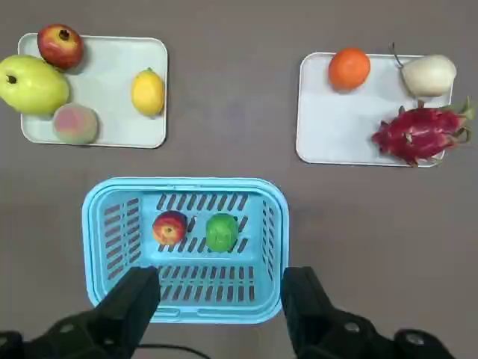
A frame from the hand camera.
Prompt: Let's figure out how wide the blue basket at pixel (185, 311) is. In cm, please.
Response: 32.3

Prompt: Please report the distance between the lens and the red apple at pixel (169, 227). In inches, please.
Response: 22.3

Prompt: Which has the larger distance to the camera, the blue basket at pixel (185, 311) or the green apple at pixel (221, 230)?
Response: green apple

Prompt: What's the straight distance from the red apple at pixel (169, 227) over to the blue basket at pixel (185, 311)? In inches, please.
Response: 6.4

